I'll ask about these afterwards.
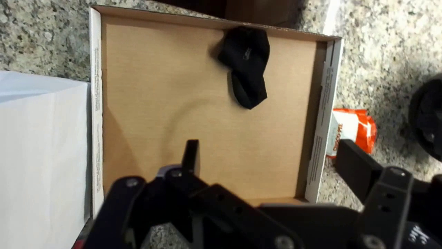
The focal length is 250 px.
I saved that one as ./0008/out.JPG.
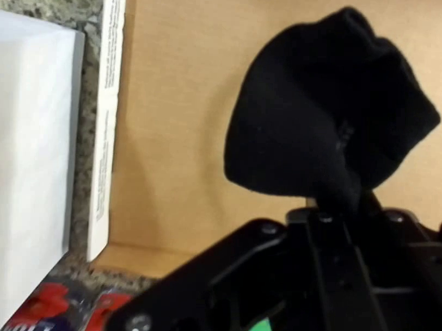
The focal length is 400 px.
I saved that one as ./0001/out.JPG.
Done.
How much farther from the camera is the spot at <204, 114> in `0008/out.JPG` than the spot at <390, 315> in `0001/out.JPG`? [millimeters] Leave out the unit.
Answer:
357
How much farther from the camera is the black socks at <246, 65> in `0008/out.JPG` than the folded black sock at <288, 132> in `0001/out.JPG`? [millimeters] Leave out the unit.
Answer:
290
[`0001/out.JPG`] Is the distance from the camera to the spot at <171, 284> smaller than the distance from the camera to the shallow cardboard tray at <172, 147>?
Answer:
Yes
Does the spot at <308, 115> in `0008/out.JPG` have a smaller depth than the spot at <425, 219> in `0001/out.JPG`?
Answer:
No
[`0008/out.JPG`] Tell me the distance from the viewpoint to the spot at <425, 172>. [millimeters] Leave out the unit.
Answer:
611
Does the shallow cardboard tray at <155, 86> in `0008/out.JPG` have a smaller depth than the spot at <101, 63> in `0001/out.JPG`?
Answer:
No
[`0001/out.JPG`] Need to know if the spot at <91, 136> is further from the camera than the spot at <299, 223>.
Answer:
Yes
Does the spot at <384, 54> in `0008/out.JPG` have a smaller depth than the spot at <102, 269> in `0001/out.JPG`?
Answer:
No
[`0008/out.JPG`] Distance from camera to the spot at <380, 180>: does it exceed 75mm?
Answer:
Yes
